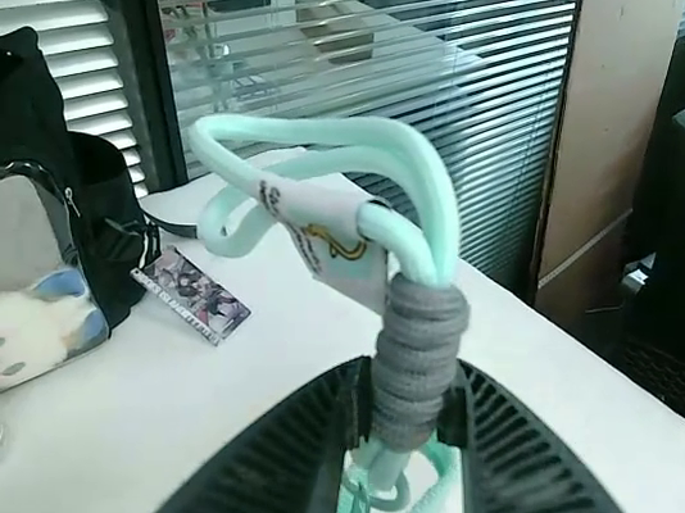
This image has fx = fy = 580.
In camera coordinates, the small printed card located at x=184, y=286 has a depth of 53.1 centimetres.
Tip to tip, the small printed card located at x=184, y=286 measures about 9.9 centimetres.
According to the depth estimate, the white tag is 12.5 centimetres from the camera.
